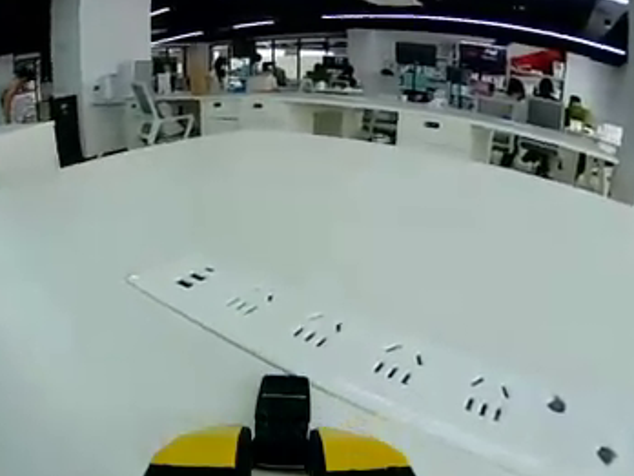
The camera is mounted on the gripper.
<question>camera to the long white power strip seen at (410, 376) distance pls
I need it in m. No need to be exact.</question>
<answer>That's 0.16 m.</answer>
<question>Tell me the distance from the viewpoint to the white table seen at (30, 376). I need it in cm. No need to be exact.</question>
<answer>It's about 14 cm away.</answer>
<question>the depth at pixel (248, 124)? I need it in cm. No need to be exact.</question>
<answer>Estimated at 268 cm.</answer>
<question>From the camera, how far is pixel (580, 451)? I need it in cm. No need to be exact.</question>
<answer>Around 12 cm.</answer>
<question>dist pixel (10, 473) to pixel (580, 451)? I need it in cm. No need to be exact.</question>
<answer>Roughly 23 cm.</answer>
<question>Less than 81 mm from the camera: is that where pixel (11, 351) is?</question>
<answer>No</answer>
